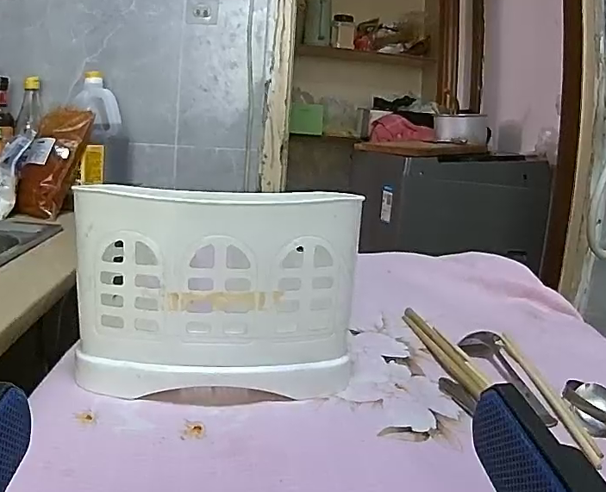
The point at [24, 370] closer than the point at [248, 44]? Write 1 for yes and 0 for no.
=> 1
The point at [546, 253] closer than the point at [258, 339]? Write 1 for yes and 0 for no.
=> 0
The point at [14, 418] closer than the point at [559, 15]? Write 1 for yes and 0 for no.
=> 1
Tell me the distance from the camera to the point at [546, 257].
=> 121.0 cm.
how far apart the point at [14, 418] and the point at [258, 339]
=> 22.6 cm.
